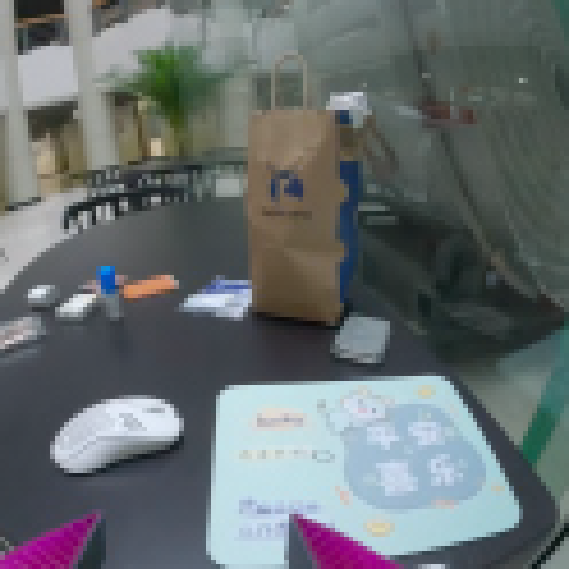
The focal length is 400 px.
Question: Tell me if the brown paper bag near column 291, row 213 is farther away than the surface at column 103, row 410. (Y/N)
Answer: Y

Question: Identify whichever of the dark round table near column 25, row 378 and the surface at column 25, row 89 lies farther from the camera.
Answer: surface at column 25, row 89

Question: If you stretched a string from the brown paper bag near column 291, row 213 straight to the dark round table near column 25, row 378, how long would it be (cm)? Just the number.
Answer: 40.1

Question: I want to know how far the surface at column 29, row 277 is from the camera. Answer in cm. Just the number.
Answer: 81.4

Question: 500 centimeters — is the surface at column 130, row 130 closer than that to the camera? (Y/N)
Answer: N

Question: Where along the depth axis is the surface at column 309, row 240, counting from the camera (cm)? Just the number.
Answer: 51.6

